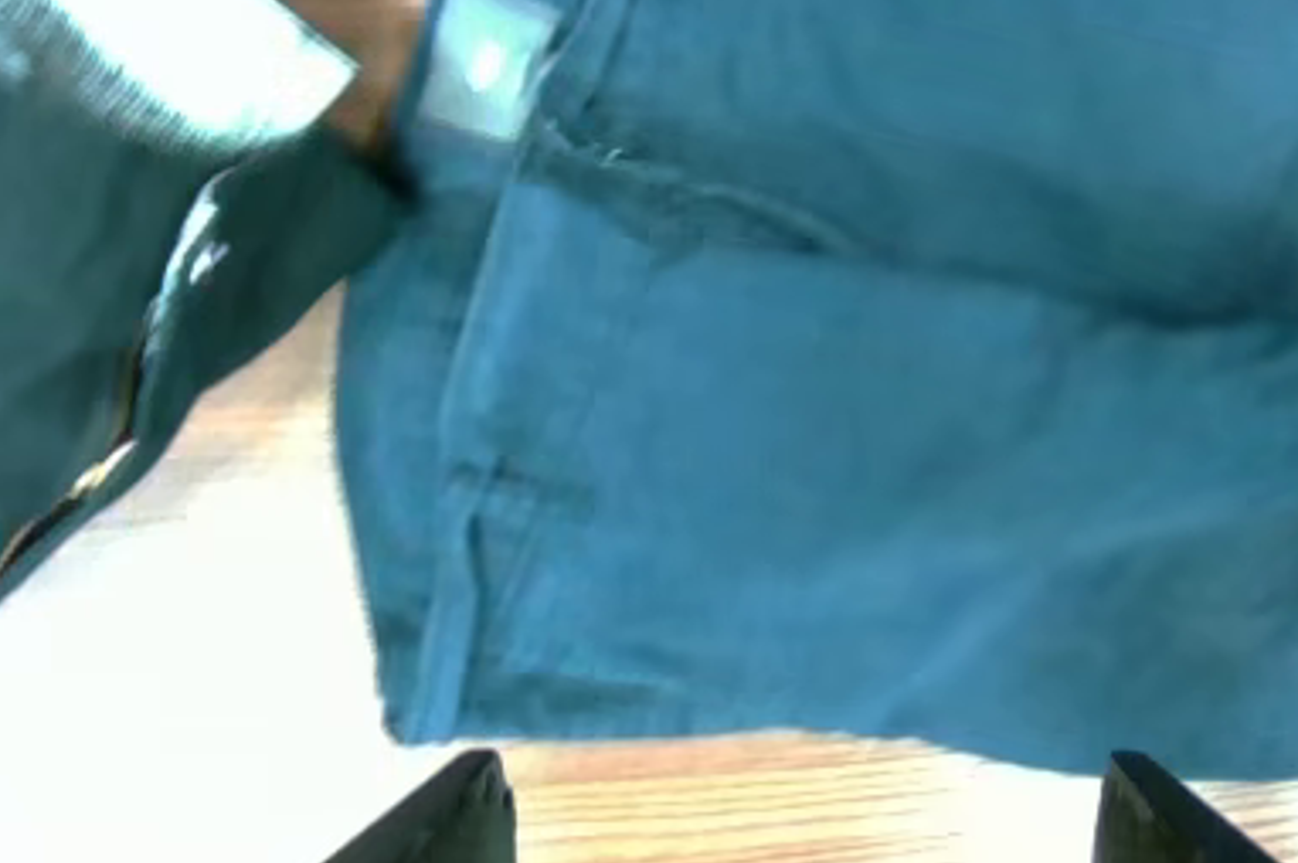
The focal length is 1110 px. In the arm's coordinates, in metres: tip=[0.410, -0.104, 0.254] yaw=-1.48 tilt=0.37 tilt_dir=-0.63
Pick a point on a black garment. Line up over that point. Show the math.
Black garment: pixel (8, 273)
Going straight down, the gripper lands at: (603, 376)
Error right in the picture ≈ -0.126 m
Error up in the picture ≈ 0.037 m
Picture right, in the arm's axes = (cos(yaw), sin(yaw)) = (cos(-1.48), sin(-1.48)) = (0.091, -0.996)
Picture up, in the arm's axes = (-sin(yaw), cos(yaw)) = (0.996, 0.091)
Move = error right × picture right + error up × picture up = -0.126 × (0.091, -0.996) + 0.037 × (0.996, 0.091) = (0.025, 0.129) m
New position = tip + move = (0.410, -0.104) + (0.025, 0.129) = (0.435, 0.025) m
Distance to move = √(0.025² + 0.129²) = 0.131 m
Lined up already (within 0.02 m)? 0.131 ≥ 0.02, so no
